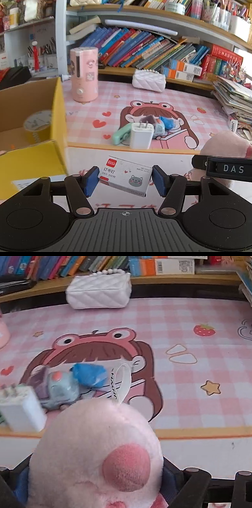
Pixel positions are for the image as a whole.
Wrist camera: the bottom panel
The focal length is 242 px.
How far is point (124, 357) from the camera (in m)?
0.343
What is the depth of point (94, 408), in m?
0.103
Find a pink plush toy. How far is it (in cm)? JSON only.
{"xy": [98, 457], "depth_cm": 9.2}
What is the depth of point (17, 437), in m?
0.274
